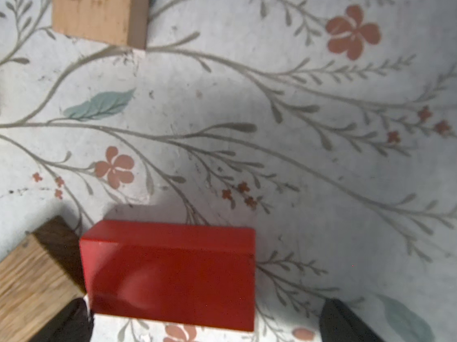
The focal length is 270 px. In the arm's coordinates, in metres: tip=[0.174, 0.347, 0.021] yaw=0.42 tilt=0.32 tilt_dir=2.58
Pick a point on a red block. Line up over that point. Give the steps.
Red block: pixel (161, 271)
Going straight down, the gripper lands at: (209, 313)
Offset right in the image ≈ -0.016 m
Offset up in the image ≈ 0.016 m
Image right, in the arm's axes = (cos(yaw), sin(yaw)) = (cos(0.42), sin(0.42)) = (0.913, 0.408)
Image up, in the arm's axes = (-sin(yaw), cos(yaw)) = (-0.408, 0.913)
Move = offset right * image right + offset up * image up = -0.016 * (0.913, 0.408) + 0.016 * (-0.408, 0.913) = (-0.021, 0.008) m
New position = tip + move = (0.174, 0.347) + (-0.021, 0.008) = (0.153, 0.355) m
Length of the move = sqrt((-0.021)^2 + 0.008^2) = 0.022 m
Lined up before the move (within 0.02 m)? 0.022 >= 0.02, so no
